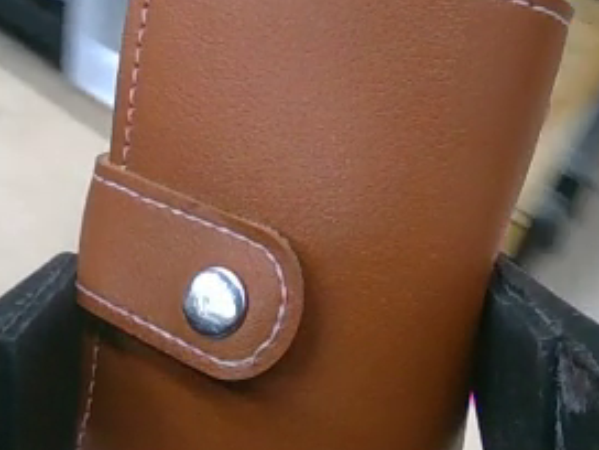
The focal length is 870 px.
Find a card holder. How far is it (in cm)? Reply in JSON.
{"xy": [338, 111], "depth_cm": 11.4}
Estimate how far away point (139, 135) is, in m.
0.12
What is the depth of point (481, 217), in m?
0.12
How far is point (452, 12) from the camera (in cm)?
11.3
